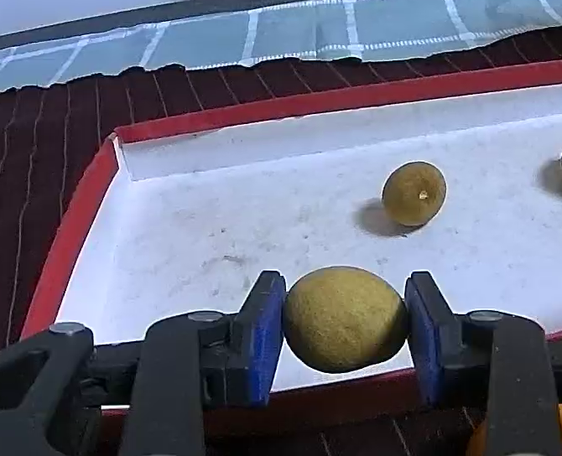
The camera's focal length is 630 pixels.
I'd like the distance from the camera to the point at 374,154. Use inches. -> Roughly 13.4 in
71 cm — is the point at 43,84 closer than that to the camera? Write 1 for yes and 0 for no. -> 1
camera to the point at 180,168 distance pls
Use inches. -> Roughly 13.8 in
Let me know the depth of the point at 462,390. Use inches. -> Roughly 4.0 in
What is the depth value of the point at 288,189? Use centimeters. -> Roughly 32.6 cm
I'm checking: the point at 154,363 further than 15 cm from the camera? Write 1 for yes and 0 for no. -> 0
